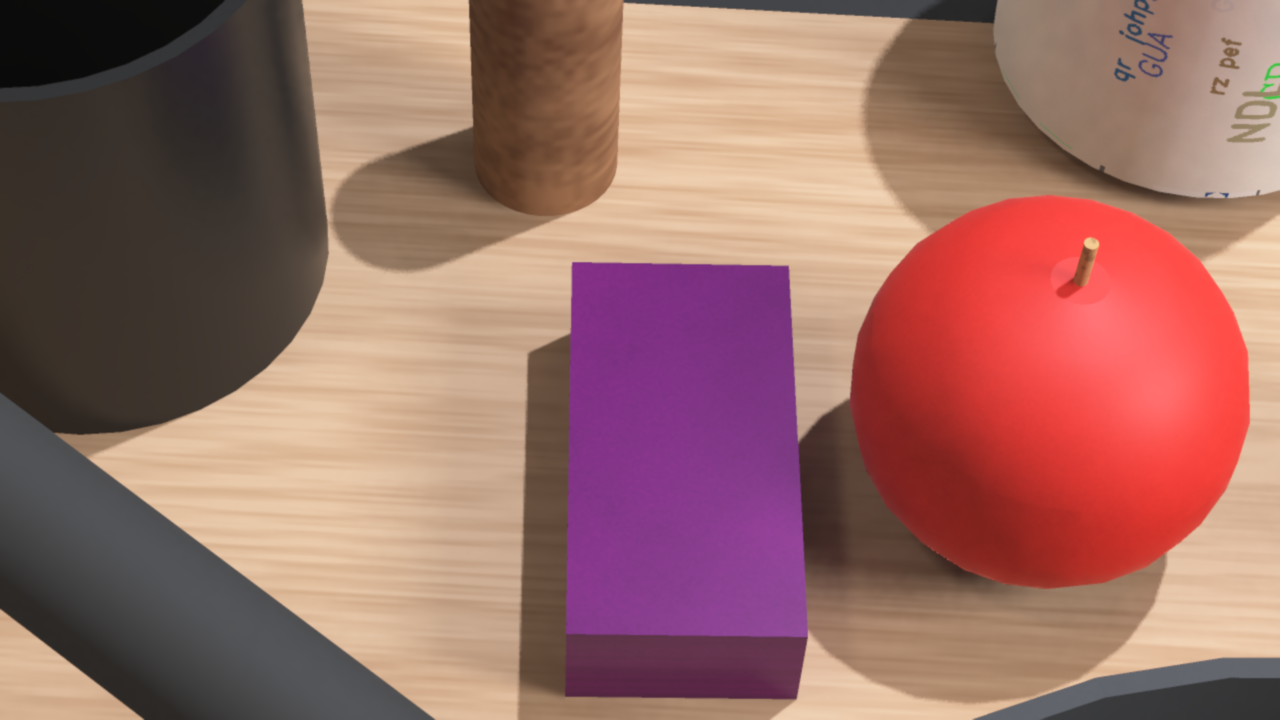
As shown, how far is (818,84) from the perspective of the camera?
1.726 ft

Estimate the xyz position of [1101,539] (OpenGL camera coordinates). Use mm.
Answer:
(79, -31, -415)

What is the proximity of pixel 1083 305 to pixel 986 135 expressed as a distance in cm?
11.6

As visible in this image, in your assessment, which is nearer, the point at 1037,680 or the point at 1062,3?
the point at 1037,680

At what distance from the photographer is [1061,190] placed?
0.51 m

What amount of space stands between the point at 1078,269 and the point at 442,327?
5.38 inches

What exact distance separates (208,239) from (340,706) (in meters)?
0.16

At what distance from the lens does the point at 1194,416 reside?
41.0cm

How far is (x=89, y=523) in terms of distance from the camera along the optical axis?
0.989ft

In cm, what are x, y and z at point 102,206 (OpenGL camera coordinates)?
(-9.2, 2.6, -41.4)

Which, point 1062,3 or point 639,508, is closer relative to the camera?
point 639,508

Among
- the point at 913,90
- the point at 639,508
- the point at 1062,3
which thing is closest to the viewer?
the point at 639,508

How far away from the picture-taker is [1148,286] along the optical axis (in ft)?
1.36

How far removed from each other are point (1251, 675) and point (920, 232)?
0.664 ft

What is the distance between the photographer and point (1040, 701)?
310 mm

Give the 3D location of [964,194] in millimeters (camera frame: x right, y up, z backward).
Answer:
(68, 35, -509)

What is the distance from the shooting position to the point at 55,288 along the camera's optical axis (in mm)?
429

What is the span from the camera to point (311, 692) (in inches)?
11.66

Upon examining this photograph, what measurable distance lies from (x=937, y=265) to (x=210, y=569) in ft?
0.54

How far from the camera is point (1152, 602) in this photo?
0.45 meters

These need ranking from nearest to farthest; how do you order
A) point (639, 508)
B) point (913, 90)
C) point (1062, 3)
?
point (639, 508), point (1062, 3), point (913, 90)

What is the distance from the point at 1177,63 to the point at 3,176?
22.5 centimetres
